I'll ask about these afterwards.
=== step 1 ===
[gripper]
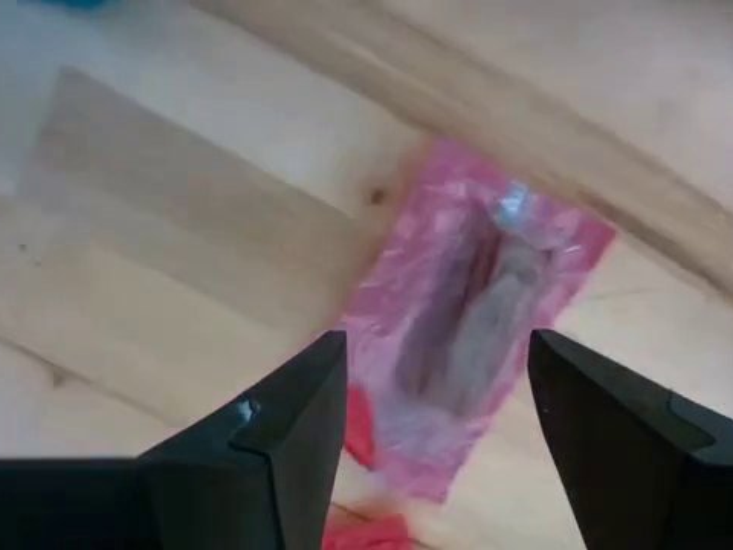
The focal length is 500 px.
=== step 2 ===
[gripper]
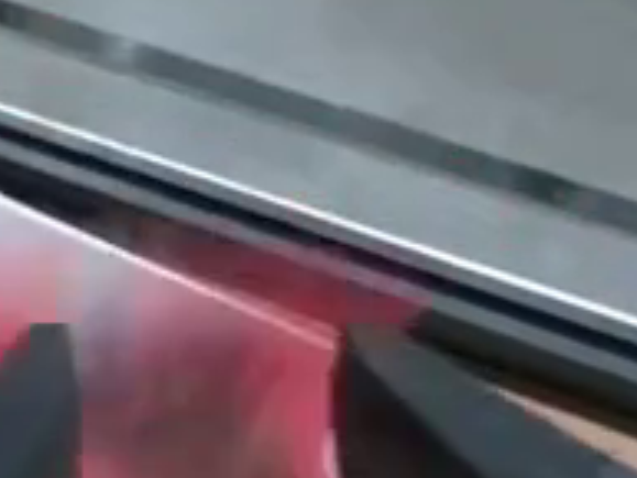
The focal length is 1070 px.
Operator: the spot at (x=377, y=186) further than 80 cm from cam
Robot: Yep.
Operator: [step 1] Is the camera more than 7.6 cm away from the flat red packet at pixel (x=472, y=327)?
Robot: Yep.
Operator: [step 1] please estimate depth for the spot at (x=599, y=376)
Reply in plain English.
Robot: The estimated depth of the spot at (x=599, y=376) from the camera is 7.8 cm.
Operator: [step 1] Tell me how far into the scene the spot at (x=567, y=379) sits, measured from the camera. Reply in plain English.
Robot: From the lens, the spot at (x=567, y=379) is about 8.5 cm away.
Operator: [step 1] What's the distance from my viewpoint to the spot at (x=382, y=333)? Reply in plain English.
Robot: The spot at (x=382, y=333) sits 16.7 cm from the camera.
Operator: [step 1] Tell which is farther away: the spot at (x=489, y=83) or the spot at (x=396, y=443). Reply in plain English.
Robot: Looking at the spot at (x=489, y=83) and the spot at (x=396, y=443), the one further back is the spot at (x=396, y=443).
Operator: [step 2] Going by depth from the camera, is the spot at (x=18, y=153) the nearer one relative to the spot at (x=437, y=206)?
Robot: Yep.
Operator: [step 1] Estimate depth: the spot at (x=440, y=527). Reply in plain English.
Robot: The camera's distance to the spot at (x=440, y=527) comes out to 18.7 cm.
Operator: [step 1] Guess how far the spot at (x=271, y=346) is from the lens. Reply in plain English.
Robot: The estimated depth of the spot at (x=271, y=346) from the camera is 17.1 cm.
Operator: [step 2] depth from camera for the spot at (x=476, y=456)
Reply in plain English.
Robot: The spot at (x=476, y=456) is at a depth of 8.0 cm.
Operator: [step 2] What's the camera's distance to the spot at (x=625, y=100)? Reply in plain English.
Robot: Along the camera's viewing axis, the spot at (x=625, y=100) is 189.7 cm out.
